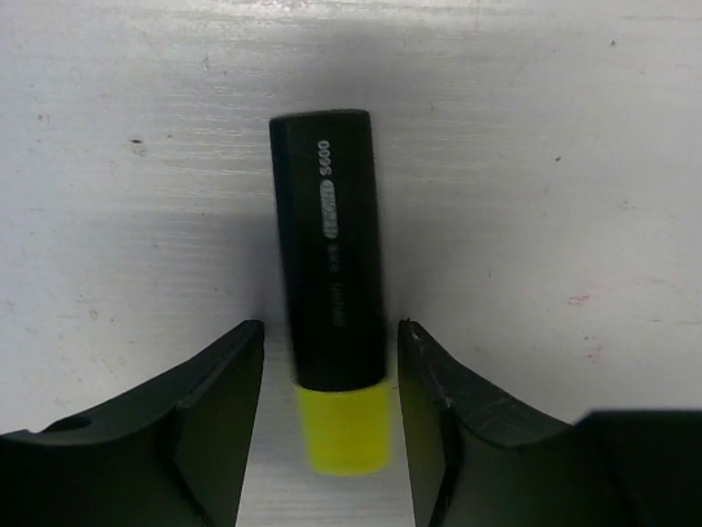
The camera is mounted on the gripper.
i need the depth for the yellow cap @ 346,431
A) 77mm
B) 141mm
B) 141mm
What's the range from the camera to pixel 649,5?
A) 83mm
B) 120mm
B) 120mm
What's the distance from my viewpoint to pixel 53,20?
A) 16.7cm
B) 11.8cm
B) 11.8cm
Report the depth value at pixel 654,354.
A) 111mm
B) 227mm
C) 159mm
C) 159mm
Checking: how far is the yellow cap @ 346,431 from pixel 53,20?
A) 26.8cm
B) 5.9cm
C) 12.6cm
C) 12.6cm
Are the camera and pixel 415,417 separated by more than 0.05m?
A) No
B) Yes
B) Yes
